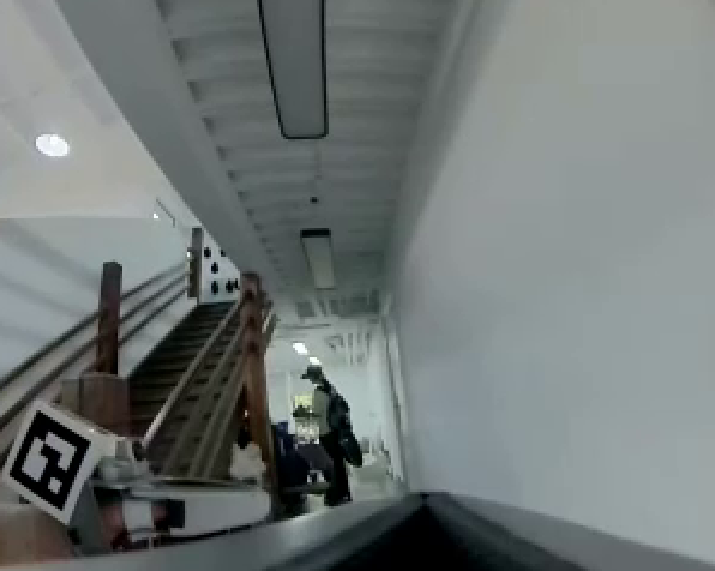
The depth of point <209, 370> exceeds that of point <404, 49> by 0.98 meters.
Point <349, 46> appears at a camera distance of 1.52 meters.
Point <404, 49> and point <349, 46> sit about 0.25 meters from each other.
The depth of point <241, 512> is 0.25 meters.
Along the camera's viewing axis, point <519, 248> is 0.90 meters out.
